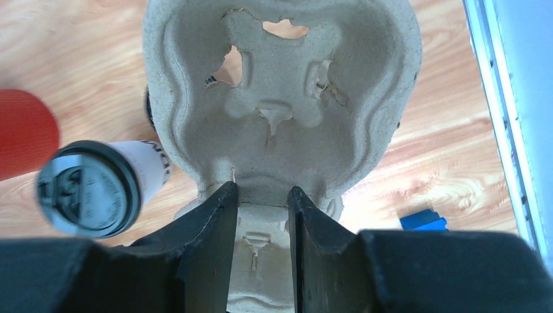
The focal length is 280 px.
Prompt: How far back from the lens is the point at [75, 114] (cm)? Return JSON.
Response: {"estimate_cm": 34.8}

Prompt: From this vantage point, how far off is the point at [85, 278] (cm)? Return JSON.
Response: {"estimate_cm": 3.4}

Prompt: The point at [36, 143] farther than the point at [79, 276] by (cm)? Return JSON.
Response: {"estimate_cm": 29.0}

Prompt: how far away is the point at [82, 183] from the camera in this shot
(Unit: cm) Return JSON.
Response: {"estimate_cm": 23.7}

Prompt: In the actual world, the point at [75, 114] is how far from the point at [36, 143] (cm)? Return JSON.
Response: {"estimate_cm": 5.3}

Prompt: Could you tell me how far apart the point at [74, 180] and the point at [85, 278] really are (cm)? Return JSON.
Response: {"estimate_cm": 25.2}

